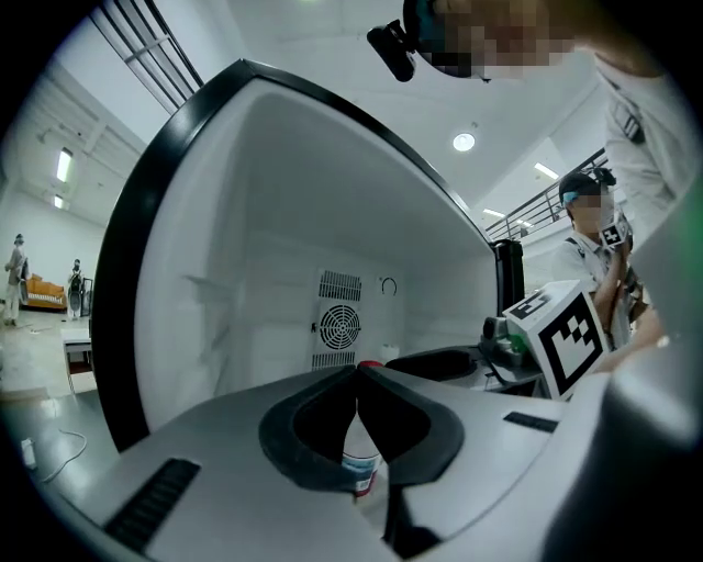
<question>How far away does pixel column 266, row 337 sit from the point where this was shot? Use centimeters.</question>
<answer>21.4 centimeters.</answer>
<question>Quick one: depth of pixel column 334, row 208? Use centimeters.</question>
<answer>16.2 centimeters.</answer>
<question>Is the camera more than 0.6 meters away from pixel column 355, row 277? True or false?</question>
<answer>False.</answer>
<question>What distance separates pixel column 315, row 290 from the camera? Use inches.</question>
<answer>10.1 inches.</answer>
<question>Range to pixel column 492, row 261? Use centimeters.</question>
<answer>23.3 centimeters.</answer>
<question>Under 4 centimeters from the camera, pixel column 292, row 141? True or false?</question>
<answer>False.</answer>
